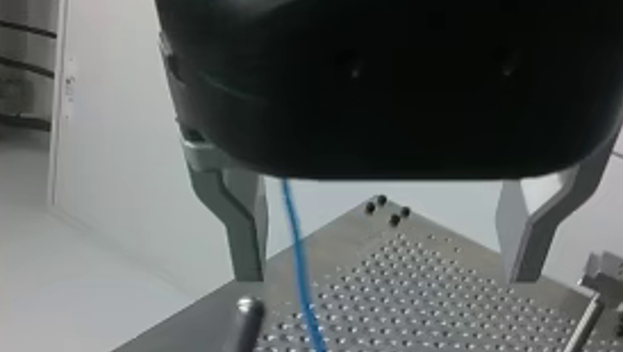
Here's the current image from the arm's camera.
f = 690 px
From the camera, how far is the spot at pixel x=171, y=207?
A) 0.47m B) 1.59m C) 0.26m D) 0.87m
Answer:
B)
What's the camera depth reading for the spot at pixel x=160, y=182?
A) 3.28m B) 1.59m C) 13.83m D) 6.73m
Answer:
B)
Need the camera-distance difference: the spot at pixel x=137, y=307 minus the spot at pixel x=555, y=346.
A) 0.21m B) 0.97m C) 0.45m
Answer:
B)
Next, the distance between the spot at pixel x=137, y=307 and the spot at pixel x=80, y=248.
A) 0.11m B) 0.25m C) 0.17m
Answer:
B)
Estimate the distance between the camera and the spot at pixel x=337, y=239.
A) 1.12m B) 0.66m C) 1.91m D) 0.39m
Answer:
B)
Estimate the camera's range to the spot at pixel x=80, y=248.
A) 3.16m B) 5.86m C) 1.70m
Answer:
C)
